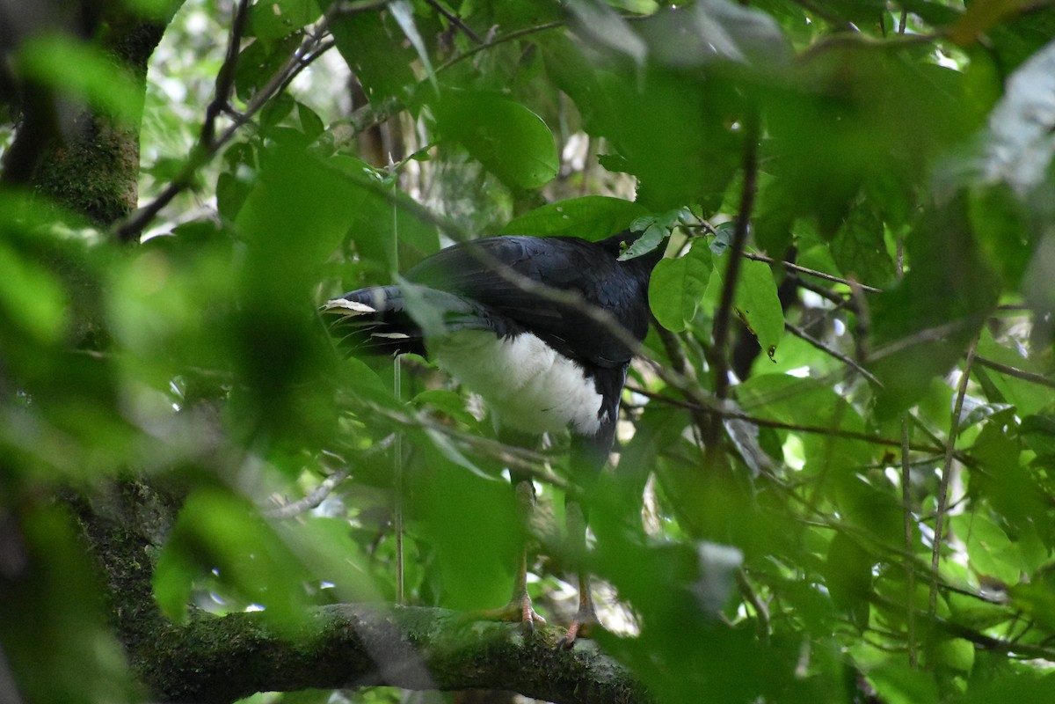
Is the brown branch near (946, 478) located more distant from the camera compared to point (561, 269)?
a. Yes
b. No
b. No
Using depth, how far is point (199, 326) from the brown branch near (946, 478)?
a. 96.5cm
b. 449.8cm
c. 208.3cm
a. 96.5cm
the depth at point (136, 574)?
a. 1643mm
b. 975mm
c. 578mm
a. 1643mm
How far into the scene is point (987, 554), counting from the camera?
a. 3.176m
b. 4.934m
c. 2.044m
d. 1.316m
c. 2.044m
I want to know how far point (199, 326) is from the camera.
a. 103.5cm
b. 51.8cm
a. 103.5cm
